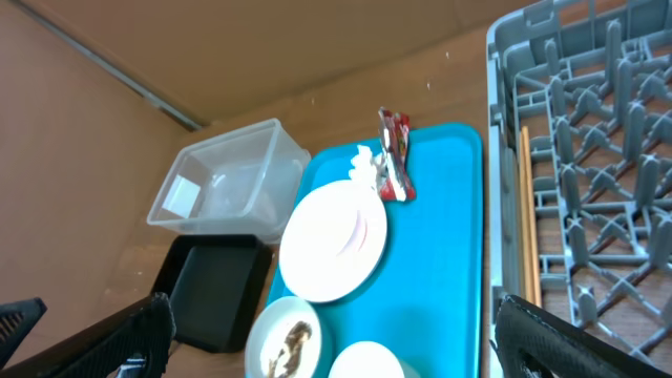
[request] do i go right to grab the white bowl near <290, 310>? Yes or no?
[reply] No
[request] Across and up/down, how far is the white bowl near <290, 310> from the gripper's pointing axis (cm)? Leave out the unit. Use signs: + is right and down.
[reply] [-6.0, 27.4]
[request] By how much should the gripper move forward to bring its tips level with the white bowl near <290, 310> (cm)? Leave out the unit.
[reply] 28.1
